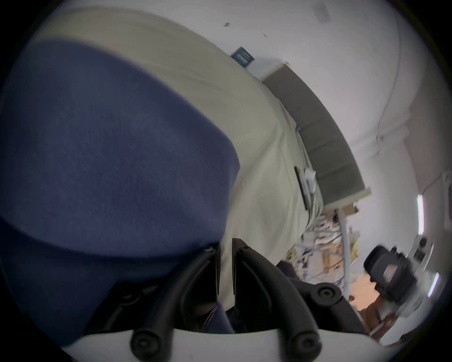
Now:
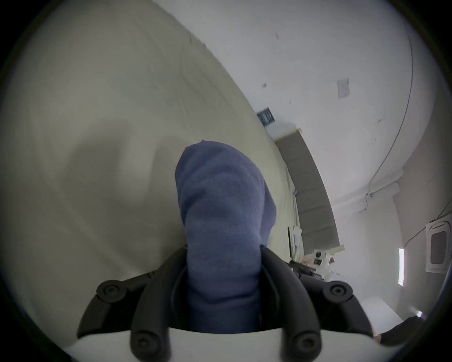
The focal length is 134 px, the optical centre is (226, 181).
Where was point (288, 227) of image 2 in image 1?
[296, 168]
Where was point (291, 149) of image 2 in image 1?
[281, 84]
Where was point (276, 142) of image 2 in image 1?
[263, 81]
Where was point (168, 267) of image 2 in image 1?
on the gripper
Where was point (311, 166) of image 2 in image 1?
[310, 96]
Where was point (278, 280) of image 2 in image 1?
on the gripper
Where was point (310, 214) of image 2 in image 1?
[322, 152]
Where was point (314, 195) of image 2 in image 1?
[321, 129]
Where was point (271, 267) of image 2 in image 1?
on the gripper
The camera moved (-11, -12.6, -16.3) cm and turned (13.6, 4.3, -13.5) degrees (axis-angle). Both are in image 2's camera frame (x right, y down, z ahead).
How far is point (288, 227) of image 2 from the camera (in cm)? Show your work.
Match in image 1: (296, 168)
Lens distortion: too large to triangulate
Depth by eye ≈ 61.9 cm
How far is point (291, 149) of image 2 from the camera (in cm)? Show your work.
Match in image 1: (281, 84)
Lens distortion: too large to triangulate
Depth by eye ≈ 116.9 cm
